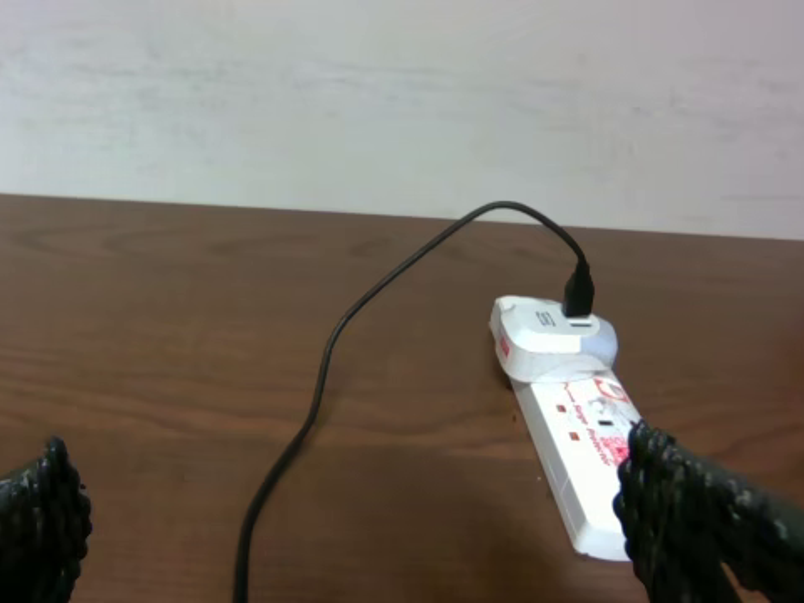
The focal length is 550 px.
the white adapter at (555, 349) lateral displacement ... 13 cm to the right
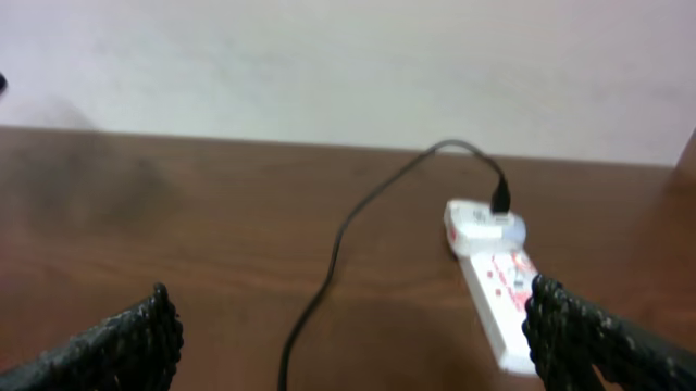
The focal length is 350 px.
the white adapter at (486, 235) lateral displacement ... 13 cm to the right
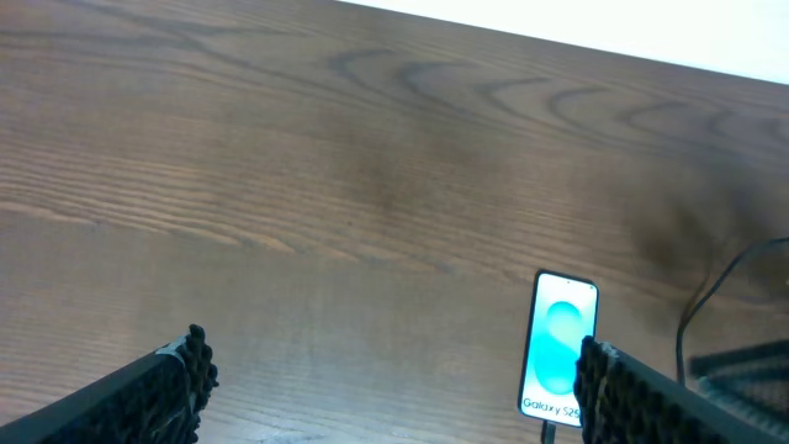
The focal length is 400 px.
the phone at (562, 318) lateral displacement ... 19 cm to the right
